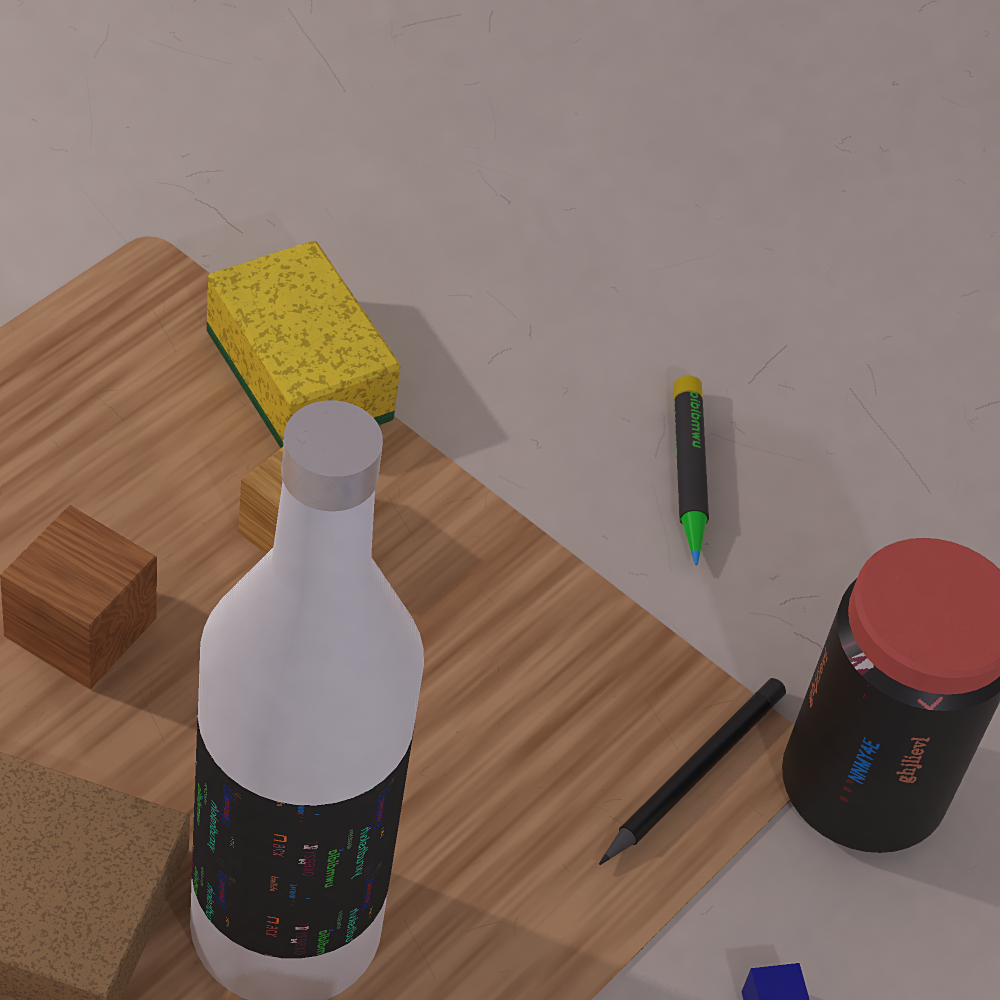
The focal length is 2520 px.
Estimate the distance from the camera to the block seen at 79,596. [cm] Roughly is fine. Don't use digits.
one hundred three centimetres
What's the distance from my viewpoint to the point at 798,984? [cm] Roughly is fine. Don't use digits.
ninety-nine centimetres
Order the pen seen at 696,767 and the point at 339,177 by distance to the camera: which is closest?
the pen seen at 696,767
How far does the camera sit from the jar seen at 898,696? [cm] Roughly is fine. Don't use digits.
ninety-six centimetres
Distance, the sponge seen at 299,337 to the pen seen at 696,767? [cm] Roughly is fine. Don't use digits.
twenty-seven centimetres
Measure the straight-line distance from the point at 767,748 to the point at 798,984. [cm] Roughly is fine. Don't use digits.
twelve centimetres
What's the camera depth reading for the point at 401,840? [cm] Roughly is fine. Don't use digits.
one hundred three centimetres
